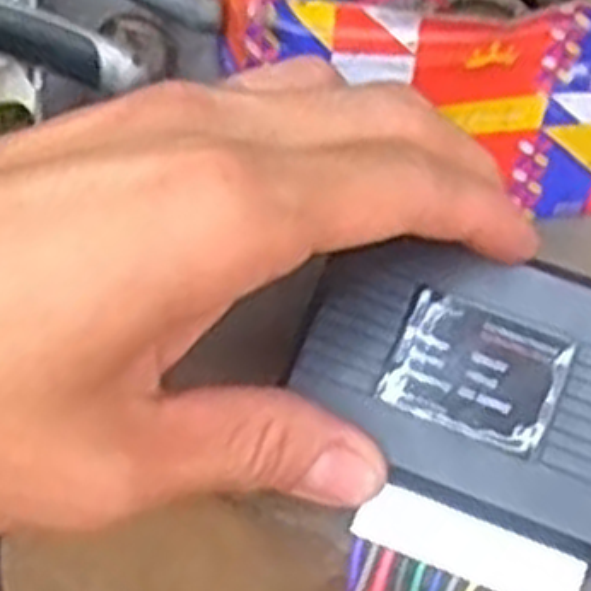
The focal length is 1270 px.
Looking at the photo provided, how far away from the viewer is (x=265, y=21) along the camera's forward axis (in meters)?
0.320

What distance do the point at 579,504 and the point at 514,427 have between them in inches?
0.86

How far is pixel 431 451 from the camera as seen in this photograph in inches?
11.36

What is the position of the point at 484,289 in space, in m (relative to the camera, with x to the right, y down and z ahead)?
(0.044, -0.001, 0.295)

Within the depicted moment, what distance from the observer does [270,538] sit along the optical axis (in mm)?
314

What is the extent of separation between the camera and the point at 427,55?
0.319 metres

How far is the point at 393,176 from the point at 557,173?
13.6 centimetres

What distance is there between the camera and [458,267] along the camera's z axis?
0.298 m

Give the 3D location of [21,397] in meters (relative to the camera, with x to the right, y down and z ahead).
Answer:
(-0.048, 0.018, 0.232)

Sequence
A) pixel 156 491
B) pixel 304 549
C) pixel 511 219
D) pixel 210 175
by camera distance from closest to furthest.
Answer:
1. pixel 210 175
2. pixel 156 491
3. pixel 511 219
4. pixel 304 549

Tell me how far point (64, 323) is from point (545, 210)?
0.196m

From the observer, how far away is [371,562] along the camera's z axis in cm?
29.5

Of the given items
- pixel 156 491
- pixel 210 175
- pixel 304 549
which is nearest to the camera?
pixel 210 175

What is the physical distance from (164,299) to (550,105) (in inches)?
6.36

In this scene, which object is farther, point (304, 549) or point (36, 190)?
point (304, 549)

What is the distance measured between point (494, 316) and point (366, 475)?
46 millimetres

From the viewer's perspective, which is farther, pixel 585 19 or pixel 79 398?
pixel 585 19

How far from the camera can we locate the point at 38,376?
23.1cm

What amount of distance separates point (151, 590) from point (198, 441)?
0.398 feet

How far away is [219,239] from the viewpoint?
0.229m

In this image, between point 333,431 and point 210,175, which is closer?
point 210,175

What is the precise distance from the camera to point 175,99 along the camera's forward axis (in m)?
0.249

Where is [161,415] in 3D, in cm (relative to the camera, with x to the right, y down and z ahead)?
(-2.6, 2.3, 25.7)
